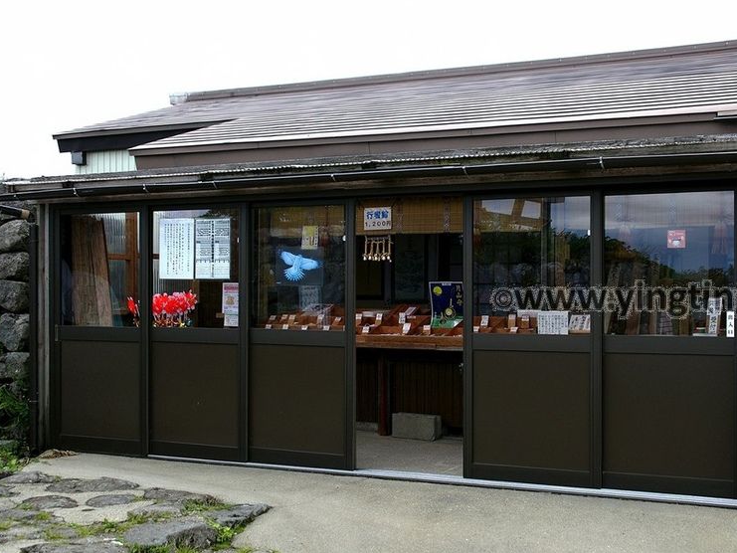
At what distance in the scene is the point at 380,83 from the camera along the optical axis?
13108 millimetres

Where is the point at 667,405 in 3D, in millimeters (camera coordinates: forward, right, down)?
(6442, 2139, 920)

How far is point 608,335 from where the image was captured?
6648 mm

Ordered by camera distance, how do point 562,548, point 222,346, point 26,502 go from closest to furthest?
point 562,548 < point 26,502 < point 222,346

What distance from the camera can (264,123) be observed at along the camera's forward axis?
10866mm

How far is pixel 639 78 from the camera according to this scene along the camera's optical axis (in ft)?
33.3

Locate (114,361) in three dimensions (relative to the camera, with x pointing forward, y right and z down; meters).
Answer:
(8.44, -2.31, 0.78)

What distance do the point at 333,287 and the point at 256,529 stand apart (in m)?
2.32

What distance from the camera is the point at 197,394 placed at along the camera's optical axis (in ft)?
26.5

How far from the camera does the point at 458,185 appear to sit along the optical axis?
7.09m

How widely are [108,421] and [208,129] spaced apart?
4.06 m

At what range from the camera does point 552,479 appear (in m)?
6.79

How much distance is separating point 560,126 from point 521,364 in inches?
102

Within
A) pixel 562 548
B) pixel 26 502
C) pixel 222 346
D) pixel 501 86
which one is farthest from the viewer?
pixel 501 86

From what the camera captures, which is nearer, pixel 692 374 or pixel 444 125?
pixel 692 374

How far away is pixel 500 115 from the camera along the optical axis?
9.03 m

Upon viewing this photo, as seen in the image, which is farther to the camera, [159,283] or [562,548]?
[159,283]

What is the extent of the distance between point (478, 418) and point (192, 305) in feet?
9.14

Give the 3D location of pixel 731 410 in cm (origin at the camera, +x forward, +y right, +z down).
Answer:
(626, 253, 93)

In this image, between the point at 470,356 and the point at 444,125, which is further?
the point at 444,125

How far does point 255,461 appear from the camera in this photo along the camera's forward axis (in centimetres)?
785

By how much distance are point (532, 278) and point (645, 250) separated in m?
0.88

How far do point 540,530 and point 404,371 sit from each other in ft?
13.5
